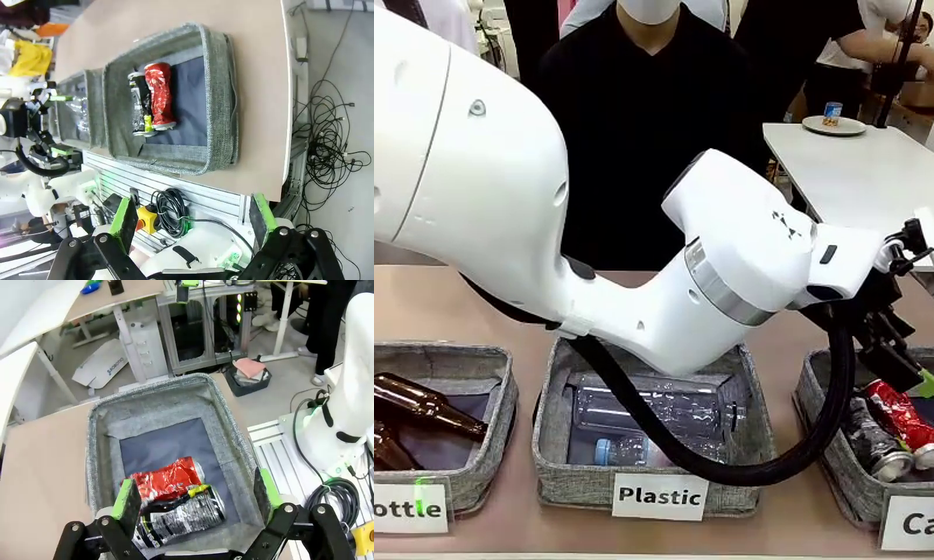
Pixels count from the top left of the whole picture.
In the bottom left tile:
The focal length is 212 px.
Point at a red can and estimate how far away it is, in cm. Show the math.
Pixel: (167, 478)
Edges: (163, 467), (174, 498)
Apparent size = sqrt((174 - 163)**2 + (498 - 467)**2) = 33 px
Real size ~ 4.9 cm
Depth = focal length * real size / apparent size = 212 * 4.9 / 33 = 31.5 cm
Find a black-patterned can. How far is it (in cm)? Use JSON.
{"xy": [186, 513], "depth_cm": 26.6}
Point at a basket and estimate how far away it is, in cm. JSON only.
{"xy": [96, 456], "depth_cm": 30.3}
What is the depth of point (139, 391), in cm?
34.9
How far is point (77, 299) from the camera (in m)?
1.117
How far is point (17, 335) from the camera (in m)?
1.009
